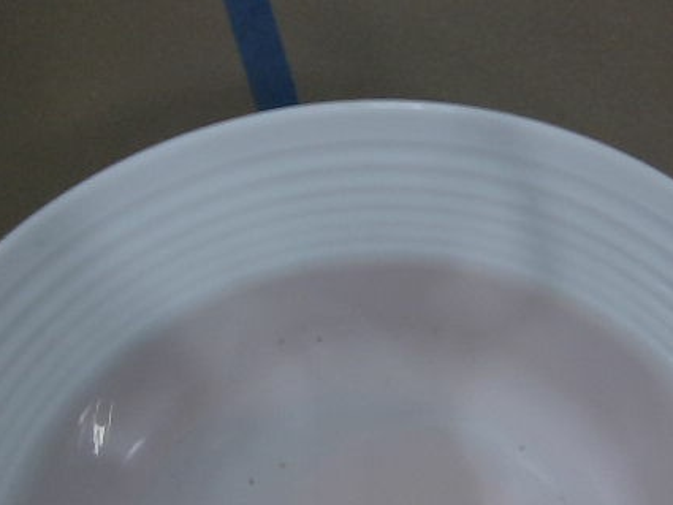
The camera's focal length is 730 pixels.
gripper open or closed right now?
Can't tell, no gripper in view.
distance camera the point at (510, 18)
Round it.
approximately 17 cm
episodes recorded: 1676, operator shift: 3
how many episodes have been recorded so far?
1676 episodes have been recorded.
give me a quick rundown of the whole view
A round white dish with concentric ridges around its rim fills most of the frame and is cut off at the sides and bottom. Its glossy, slightly pinkish centre has some bright reflections and a few small dark specks. Behind it is a brownish-grey surface with a blue strip running up to the top edge.
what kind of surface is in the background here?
It's a plain brownish-grey surface with a strip of blue on it that looks like tape.
